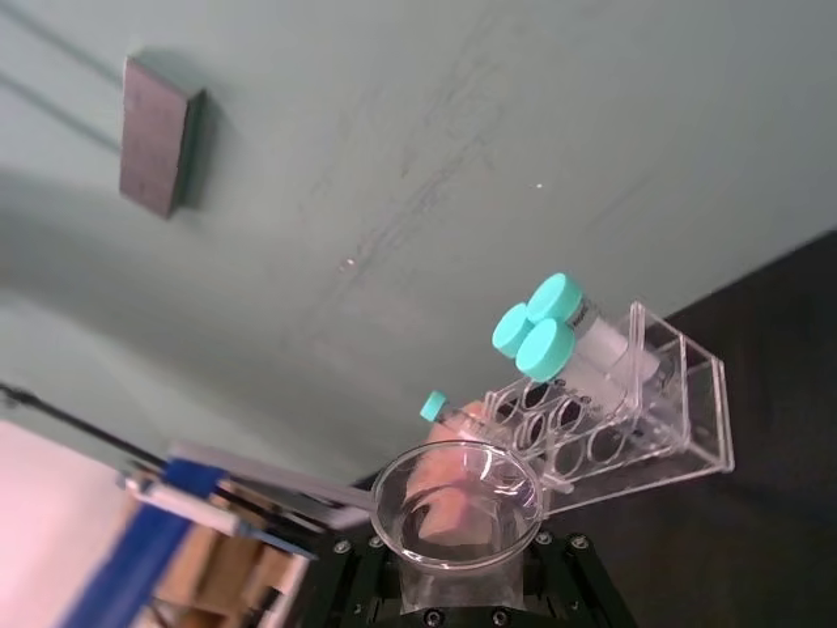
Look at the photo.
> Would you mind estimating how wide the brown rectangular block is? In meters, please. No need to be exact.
0.10 m.
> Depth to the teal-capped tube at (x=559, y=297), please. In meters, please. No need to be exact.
0.29 m.
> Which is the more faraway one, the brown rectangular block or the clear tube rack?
The brown rectangular block.
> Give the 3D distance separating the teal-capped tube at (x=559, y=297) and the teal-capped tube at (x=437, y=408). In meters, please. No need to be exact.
0.13 m.
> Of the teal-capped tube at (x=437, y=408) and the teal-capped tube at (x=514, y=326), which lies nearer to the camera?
The teal-capped tube at (x=514, y=326).
